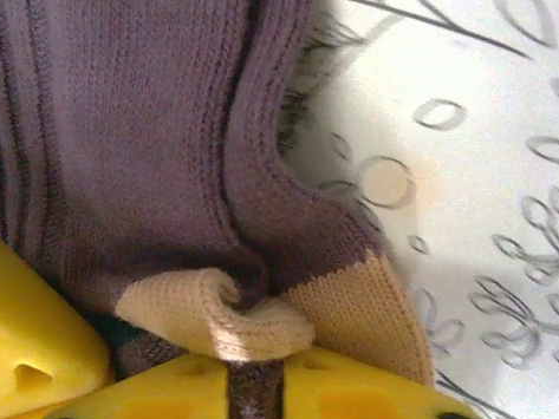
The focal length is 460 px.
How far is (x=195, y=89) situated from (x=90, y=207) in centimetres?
3.6

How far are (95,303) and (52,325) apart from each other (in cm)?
1.3

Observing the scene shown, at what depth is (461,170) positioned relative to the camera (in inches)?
2.83

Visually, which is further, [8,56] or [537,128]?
[8,56]

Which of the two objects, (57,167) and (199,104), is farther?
(57,167)

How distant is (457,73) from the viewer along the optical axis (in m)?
0.068

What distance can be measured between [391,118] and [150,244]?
0.164 ft

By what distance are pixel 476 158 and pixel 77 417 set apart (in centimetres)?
6.9

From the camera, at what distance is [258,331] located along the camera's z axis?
0.076 meters

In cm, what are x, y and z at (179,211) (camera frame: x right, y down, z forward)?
(-1.8, 0.0, 8.3)

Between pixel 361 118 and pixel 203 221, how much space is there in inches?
1.27

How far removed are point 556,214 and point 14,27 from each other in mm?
106

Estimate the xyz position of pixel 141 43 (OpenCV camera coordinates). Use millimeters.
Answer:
(-24, -29, 77)

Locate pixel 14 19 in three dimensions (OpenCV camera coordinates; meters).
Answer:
(-0.056, -0.040, 0.091)

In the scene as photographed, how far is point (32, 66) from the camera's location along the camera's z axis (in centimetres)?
9.2

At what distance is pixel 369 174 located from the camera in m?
0.078

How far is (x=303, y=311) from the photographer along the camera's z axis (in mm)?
86

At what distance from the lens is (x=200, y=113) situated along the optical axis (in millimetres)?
77

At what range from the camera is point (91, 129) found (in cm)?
8.5

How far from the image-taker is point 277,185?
0.077 m
